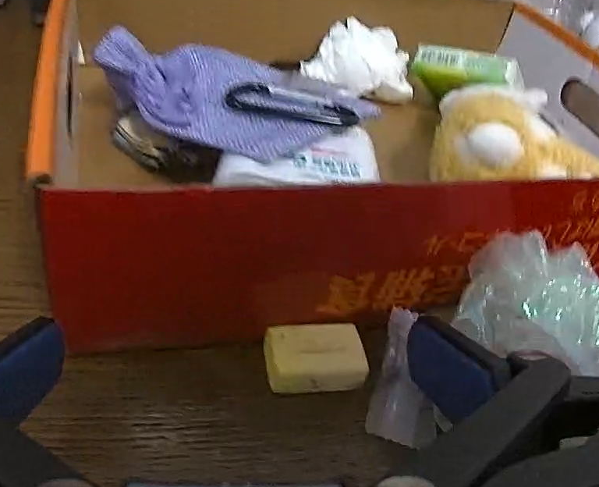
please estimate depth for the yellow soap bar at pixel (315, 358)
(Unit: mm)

Approx. 189 mm

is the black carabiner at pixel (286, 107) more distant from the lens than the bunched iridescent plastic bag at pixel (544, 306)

Yes

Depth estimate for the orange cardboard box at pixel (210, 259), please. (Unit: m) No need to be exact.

Approx. 0.16 m

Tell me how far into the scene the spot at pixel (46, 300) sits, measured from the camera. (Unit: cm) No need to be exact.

Approx. 20 cm

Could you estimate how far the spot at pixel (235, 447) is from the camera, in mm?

Approx. 171 mm

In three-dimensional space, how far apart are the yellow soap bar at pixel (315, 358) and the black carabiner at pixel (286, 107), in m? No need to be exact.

Approx. 0.10 m

